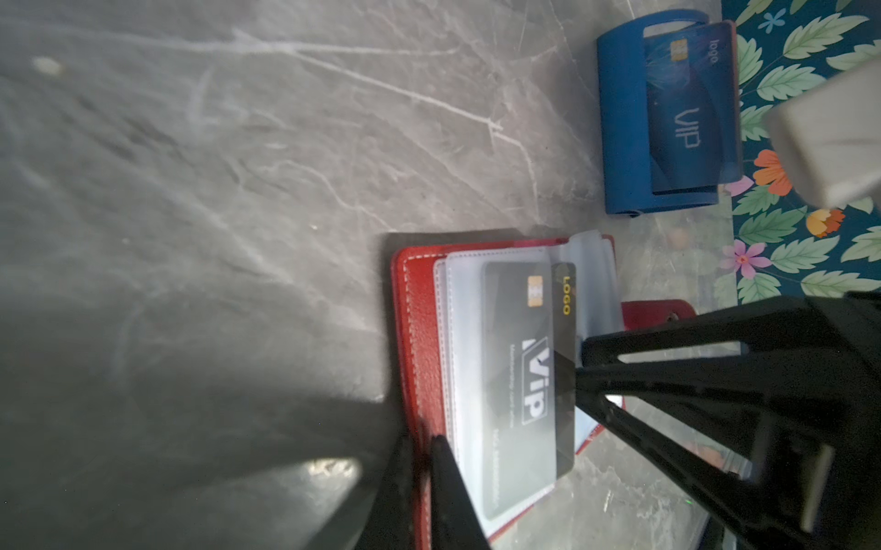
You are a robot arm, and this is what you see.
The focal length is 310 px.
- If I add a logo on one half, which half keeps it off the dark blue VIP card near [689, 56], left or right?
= left
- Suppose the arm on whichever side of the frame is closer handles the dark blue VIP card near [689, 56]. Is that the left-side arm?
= no
